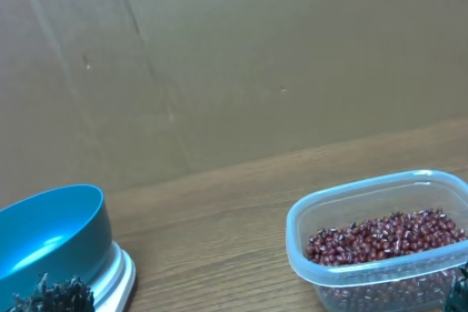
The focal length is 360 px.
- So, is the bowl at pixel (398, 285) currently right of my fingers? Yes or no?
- yes
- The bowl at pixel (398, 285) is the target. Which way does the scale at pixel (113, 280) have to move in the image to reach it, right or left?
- right
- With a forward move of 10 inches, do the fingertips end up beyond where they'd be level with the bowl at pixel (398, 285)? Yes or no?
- yes
